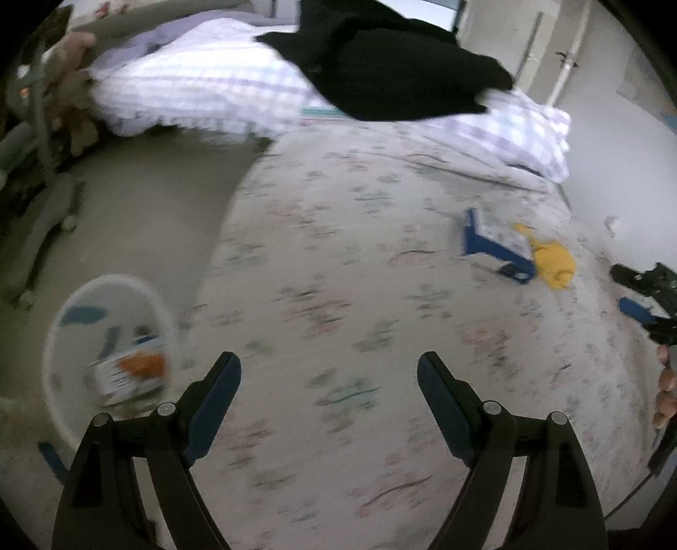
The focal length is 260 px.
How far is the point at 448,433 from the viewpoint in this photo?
0.071 metres

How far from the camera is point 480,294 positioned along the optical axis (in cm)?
21.1

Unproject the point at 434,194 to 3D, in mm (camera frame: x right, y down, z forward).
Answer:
(119, -105, 272)

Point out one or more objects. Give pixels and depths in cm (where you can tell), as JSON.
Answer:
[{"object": "checked duvet", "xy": [203, 81], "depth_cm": 38.1}, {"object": "door", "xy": [546, 47]}, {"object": "box", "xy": [495, 246], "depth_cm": 21.4}, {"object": "white bin", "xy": [64, 339]}, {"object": "wrapper", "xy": [550, 260], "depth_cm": 23.5}]

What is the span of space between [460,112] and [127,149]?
105.0 cm

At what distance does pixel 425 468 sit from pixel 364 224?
0.208m

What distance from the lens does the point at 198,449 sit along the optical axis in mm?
61

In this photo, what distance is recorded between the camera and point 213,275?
0.653 feet

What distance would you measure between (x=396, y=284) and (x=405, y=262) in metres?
0.025

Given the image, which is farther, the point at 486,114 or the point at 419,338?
the point at 486,114

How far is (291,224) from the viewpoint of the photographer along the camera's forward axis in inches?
9.00

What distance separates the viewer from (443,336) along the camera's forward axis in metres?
0.187

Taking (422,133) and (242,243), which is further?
(422,133)

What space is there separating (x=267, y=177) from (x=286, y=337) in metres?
0.181

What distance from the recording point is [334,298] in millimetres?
194

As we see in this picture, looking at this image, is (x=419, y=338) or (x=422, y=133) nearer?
(x=419, y=338)

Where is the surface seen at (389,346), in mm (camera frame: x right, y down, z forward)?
(42, 43, 179)

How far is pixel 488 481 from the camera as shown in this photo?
41mm
